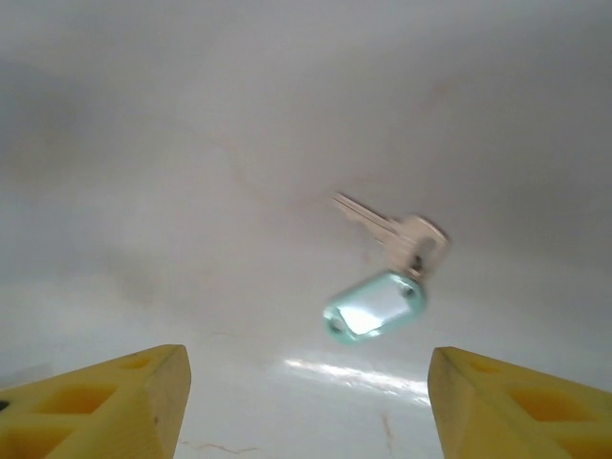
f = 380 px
The camera's distance to pixel [453, 189] comes out to 147 millimetres.
distance from pixel [453, 189] to pixel [352, 360] is roughly 87 millimetres
Measured point to point, pixel [369, 179] and pixel [368, 86] are 40 millimetres apart.
Depth-wise, of pixel [170, 195] and pixel [352, 360], the nearer is pixel [352, 360].
